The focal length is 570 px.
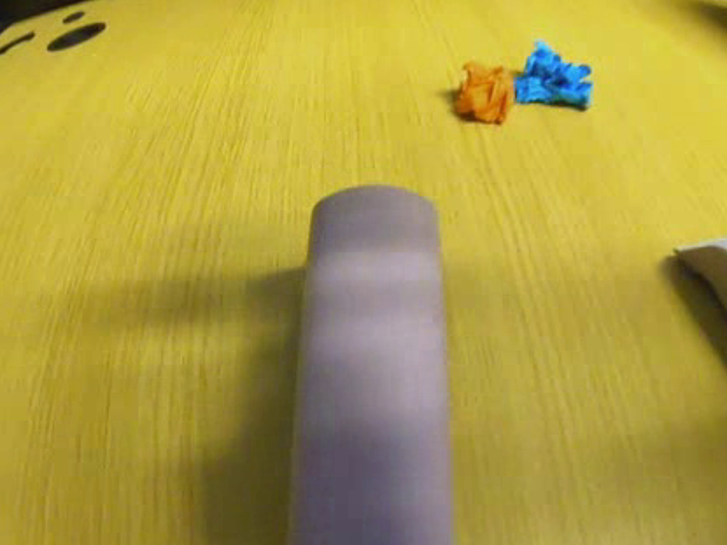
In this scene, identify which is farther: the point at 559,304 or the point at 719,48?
the point at 719,48

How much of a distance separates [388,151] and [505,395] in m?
0.145

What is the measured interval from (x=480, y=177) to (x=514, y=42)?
16.0 cm

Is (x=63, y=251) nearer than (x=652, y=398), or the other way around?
(x=652, y=398)

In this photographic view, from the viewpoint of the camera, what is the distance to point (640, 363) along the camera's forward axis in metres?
0.187

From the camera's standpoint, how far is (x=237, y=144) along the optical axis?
27.8cm

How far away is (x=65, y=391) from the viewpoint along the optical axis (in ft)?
0.632

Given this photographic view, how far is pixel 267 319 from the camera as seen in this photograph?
0.675 feet

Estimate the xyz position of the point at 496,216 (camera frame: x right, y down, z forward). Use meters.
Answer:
(0.056, -0.029, 0.235)

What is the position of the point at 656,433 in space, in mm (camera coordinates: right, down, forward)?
(103, 59, 168)

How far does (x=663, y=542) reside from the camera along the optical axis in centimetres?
14.3

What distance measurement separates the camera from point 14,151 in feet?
1.016

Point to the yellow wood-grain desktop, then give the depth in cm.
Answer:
[30, 363], 20.3 cm

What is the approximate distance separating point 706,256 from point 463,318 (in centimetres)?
10.6

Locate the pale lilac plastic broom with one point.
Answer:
(370, 482)

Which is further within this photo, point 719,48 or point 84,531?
point 719,48

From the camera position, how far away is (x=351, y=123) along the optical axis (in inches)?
11.07

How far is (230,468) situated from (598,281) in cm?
16.0

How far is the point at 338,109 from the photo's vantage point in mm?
291
